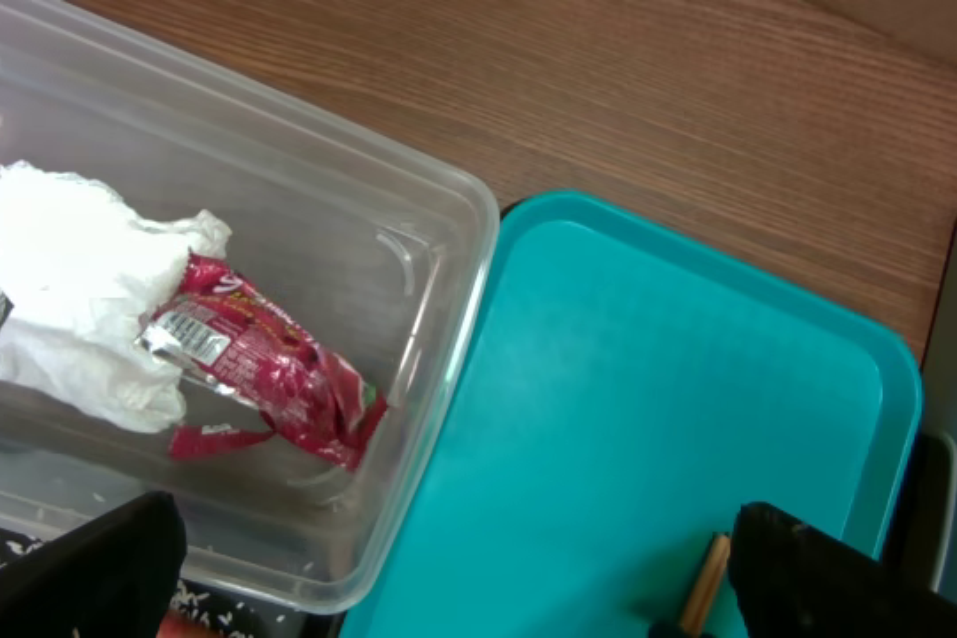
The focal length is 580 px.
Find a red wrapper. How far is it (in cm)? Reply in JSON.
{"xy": [222, 330], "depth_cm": 25.0}
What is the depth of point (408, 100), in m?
0.339
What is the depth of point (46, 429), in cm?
29.3
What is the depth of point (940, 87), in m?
0.400
